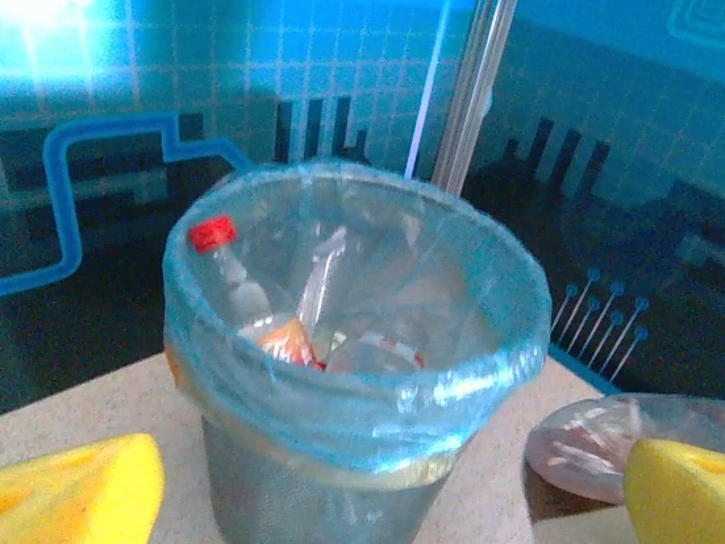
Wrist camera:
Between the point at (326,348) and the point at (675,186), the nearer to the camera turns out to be the point at (326,348).
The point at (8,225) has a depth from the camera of 17.6 inches.
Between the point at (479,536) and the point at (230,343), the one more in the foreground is the point at (230,343).
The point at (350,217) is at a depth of 18.7 inches.
